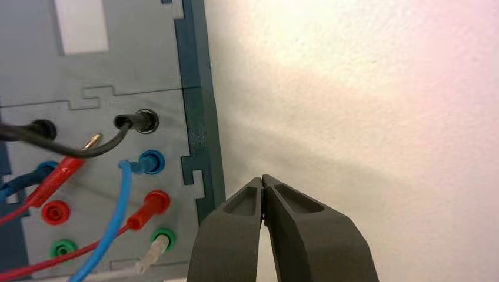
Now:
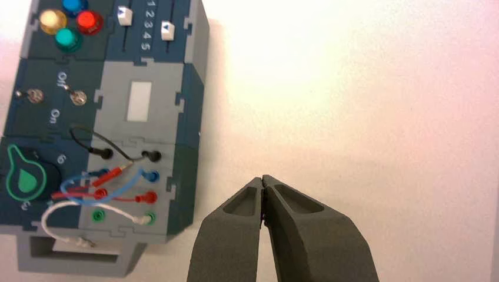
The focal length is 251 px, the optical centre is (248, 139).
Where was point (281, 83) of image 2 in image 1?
[326, 41]
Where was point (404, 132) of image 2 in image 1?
[491, 157]
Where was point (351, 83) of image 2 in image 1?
[436, 63]
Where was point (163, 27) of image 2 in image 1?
out of view
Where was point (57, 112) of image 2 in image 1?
out of view
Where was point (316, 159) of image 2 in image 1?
[351, 174]
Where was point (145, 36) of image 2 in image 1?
out of view
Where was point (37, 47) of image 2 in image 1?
out of view
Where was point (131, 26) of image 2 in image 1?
out of view
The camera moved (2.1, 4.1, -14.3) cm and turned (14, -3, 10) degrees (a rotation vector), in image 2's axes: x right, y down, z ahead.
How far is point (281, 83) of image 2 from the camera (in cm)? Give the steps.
Match in image 1: (326, 41)
Lens distortion: small
Corrected for the turn = (326, 41) rotated by (-14, 3, -10) degrees = (323, 93)
Shift in x = 323 - 281 = 42 px
Pixels from centre = 323 - 248 = 75 px
Depth = (focal length · move right - pixels from centre · move ahead) / shift = (251 · 2.1 - 75 · (-14.3)) / 42 = (527.1 - (-1072.5)) / 42 = 1599.6 / 42 = 38.1 cm
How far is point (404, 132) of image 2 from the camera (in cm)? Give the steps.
Match in image 1: (491, 157)
Lens distortion: small
Corrected for the turn = (491, 157) rotated by (-14, 3, -10) degrees = (530, 175)
Shift in x = 530 - 404 = 126 px
Pixels from centre = 530 - 248 = 282 px
Depth = (focal length · move right - pixels from centre · move ahead) / shift = (251 · 2.1 - 282 · (-14.3)) / 126 = (527.1 - (-4032.6)) / 126 = 4559.7 / 126 = 36.2 cm
